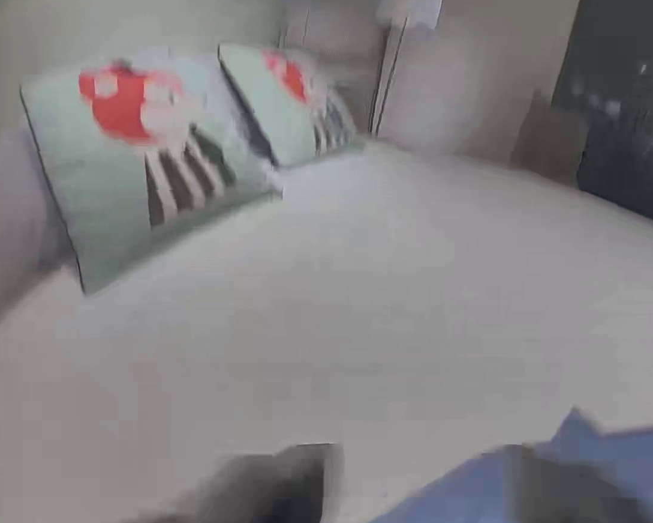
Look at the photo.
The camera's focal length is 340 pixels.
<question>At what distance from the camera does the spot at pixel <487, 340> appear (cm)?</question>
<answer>That's 34.8 centimetres.</answer>
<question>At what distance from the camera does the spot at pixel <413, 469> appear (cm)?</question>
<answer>That's 22.4 centimetres.</answer>
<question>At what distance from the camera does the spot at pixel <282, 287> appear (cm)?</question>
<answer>That's 43.0 centimetres.</answer>
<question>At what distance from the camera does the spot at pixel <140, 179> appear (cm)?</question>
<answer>That's 46.3 centimetres.</answer>
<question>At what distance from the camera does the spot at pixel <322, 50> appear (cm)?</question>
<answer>That's 169.6 centimetres.</answer>
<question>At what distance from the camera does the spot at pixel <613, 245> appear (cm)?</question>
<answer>That's 62.3 centimetres.</answer>
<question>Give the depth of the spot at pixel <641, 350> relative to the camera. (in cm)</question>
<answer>About 31.6 centimetres.</answer>
